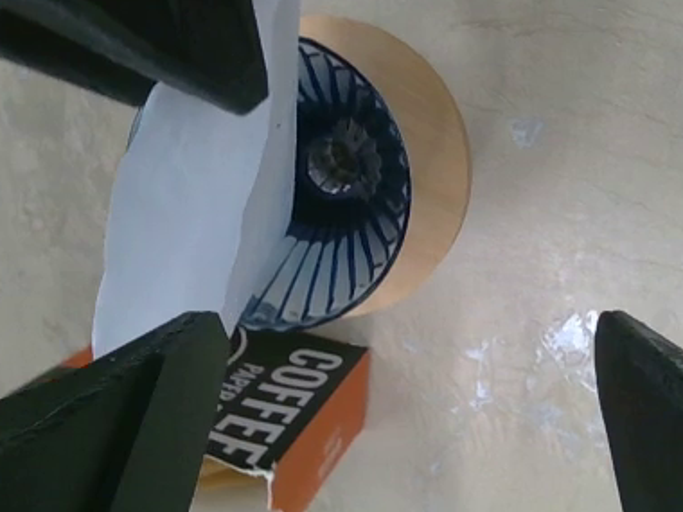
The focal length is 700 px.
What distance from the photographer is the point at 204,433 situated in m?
0.14

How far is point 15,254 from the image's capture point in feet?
1.54

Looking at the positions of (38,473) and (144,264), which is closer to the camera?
(38,473)

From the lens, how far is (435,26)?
339 mm

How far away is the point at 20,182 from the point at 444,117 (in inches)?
11.95

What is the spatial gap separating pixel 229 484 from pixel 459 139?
0.20 meters

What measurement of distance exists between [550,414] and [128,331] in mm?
260

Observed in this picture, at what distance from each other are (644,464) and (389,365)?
28.9cm

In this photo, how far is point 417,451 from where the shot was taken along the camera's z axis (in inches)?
15.98

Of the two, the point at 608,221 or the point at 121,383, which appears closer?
the point at 121,383

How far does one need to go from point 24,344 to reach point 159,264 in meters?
0.35

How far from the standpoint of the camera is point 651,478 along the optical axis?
10.8 centimetres

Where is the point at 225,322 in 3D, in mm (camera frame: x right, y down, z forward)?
(-29, 17, 187)

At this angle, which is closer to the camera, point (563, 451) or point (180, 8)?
point (180, 8)

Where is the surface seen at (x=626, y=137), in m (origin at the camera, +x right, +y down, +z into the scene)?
(0.138, -0.057, 0.321)

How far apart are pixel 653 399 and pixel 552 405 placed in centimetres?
27.7

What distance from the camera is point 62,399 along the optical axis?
101 mm

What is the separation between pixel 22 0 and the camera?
0.392ft

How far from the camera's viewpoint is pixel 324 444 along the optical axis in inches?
13.32

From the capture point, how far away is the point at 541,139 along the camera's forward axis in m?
0.34

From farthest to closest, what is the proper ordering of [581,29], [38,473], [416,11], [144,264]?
[416,11] → [581,29] → [144,264] → [38,473]

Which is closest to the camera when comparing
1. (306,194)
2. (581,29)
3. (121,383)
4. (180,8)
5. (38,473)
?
(38,473)

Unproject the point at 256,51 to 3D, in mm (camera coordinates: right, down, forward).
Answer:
(-20, -50, 171)
